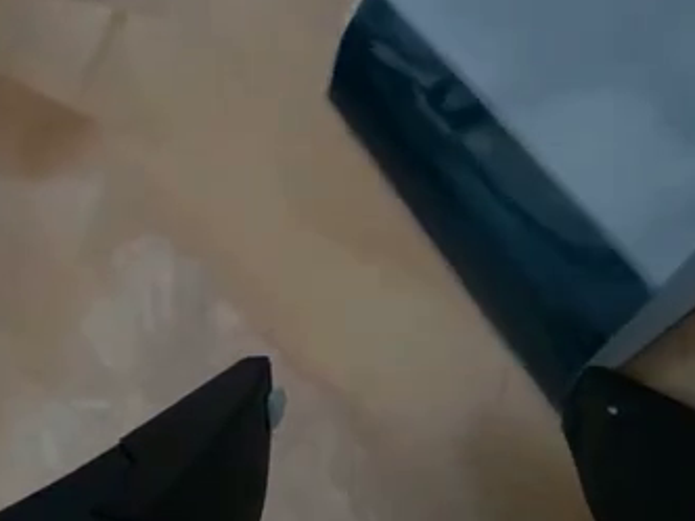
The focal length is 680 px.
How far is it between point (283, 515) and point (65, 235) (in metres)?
0.14

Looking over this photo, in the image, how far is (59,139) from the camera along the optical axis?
260mm

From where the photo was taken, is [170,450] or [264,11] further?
[264,11]

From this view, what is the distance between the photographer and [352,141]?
0.513 ft

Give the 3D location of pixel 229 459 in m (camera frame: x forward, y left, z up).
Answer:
(0.084, 0.014, -0.024)

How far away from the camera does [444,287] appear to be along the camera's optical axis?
13.1 cm

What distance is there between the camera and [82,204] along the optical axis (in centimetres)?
23.4

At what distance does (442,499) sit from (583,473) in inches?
1.18

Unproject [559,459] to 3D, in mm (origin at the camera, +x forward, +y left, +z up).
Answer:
(109, -34, -32)

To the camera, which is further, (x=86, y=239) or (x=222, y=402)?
(x=86, y=239)

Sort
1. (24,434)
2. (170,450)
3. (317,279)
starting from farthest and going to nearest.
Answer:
(24,434) → (317,279) → (170,450)

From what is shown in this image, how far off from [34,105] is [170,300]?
14.6cm

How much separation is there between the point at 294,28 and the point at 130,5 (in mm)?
95

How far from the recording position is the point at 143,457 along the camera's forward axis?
74 mm

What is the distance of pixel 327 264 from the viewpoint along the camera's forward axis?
0.496 feet

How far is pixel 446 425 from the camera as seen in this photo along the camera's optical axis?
0.403 feet

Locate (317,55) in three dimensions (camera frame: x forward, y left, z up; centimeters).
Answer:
(17.2, 0.7, 5.1)

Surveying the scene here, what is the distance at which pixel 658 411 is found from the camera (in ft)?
0.28

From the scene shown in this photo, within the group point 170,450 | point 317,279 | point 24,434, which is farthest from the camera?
point 24,434

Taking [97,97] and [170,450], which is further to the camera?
[97,97]

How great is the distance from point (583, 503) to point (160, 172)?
0.15m

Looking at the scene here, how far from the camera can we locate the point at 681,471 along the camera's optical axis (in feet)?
0.24

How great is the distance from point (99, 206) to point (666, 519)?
0.20m
